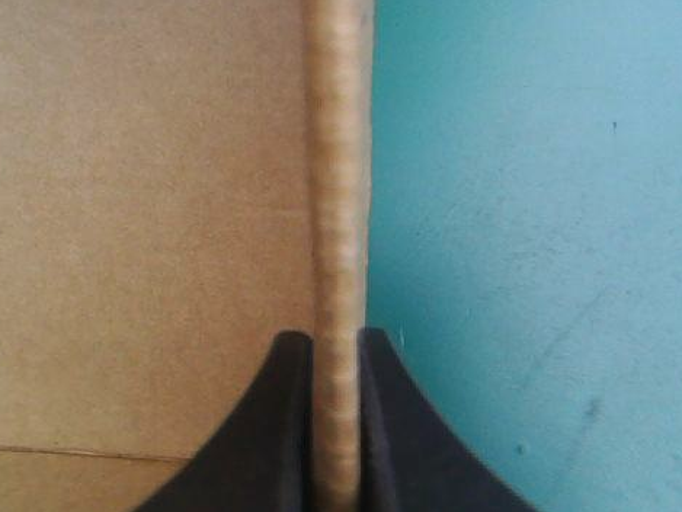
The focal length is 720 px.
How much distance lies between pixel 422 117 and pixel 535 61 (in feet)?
0.225

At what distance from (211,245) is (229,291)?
13 millimetres

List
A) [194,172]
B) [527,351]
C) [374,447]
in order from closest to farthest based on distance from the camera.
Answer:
[374,447], [194,172], [527,351]

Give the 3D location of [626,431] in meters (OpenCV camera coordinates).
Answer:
(0.131, 0.080, 0.345)

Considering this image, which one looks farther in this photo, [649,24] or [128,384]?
[649,24]

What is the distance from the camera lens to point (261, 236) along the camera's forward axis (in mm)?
179

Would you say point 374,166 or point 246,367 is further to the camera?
point 374,166

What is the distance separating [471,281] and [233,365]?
207 millimetres

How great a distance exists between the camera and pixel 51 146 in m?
0.174

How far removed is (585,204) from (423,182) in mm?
83

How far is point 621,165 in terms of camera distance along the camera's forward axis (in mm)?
371

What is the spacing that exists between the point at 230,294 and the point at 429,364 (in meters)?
0.203

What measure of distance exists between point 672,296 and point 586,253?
0.140ft

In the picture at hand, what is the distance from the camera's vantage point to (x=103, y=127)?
0.172 m

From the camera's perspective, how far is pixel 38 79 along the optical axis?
169mm

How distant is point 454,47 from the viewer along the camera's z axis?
0.404 m

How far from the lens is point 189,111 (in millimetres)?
171

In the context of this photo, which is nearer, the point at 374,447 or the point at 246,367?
the point at 374,447

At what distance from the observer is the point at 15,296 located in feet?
0.614

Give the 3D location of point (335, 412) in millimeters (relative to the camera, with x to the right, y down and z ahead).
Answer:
(-1, 21, 98)

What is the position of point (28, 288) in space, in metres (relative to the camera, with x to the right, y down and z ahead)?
(-0.081, 0.008, 0.187)

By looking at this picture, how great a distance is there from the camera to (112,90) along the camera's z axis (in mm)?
169

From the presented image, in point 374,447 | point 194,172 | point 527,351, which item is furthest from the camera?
point 527,351
